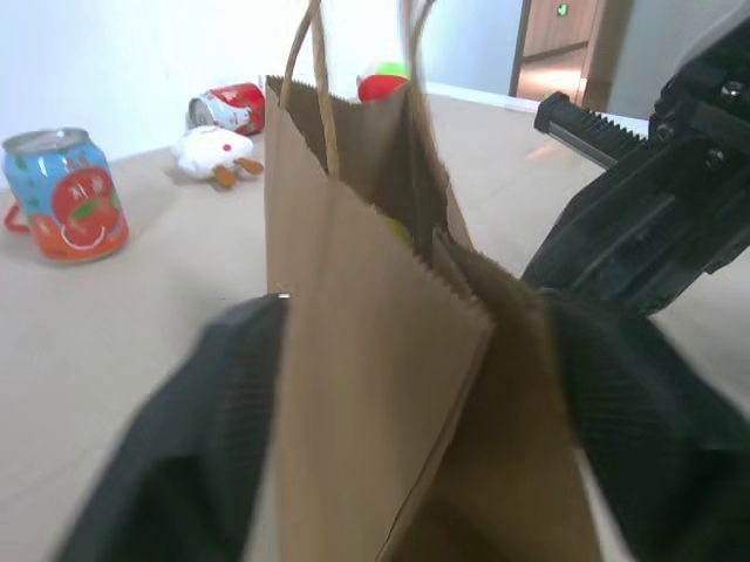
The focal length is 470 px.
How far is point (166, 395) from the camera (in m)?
0.068
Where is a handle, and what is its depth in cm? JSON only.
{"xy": [12, 225], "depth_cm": 39.0}
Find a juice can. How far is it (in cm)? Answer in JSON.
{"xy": [55, 170], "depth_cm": 31.2}
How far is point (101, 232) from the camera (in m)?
0.352
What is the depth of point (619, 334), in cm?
7.5
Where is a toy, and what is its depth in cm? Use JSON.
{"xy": [209, 151], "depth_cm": 47.4}
